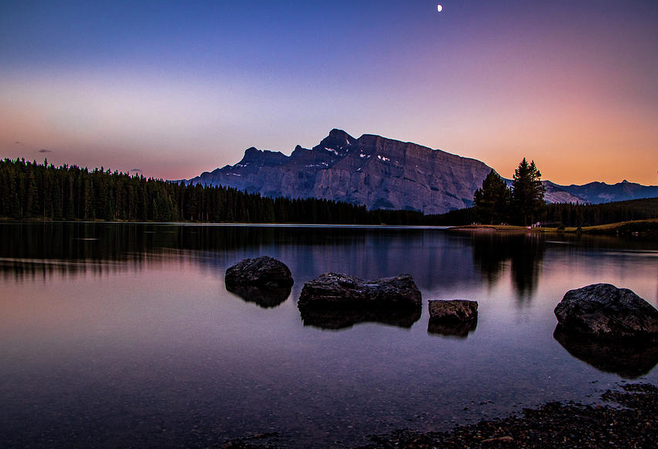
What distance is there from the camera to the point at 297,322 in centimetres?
1609

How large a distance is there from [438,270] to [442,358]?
22378 mm

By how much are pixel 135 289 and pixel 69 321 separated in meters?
6.92

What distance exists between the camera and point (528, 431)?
25.5ft

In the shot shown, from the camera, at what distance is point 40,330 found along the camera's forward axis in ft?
46.4

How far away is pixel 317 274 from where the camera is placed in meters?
29.3

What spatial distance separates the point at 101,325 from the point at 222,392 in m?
8.19

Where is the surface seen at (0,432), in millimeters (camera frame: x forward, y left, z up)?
(7362, 5744, -3636)

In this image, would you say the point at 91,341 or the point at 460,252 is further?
the point at 460,252

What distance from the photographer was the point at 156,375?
10259 mm

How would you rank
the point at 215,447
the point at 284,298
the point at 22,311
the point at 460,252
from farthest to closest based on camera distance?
the point at 460,252 → the point at 284,298 → the point at 22,311 → the point at 215,447

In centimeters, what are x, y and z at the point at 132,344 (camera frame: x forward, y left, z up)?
(1286, 602, -368)

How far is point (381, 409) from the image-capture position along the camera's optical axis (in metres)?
8.59

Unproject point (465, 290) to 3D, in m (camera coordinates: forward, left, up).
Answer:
(24.17, -7.85, -3.81)

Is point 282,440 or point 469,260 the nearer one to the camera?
point 282,440

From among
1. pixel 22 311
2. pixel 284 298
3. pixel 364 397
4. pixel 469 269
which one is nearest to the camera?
pixel 364 397

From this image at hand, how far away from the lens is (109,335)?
13.8 metres

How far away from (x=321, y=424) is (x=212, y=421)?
2.06 m

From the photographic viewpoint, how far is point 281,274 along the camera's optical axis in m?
24.8

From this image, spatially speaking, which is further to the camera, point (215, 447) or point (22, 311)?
point (22, 311)

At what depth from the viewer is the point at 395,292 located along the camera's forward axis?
19250mm

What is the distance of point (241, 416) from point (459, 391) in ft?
16.2

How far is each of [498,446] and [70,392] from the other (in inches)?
345
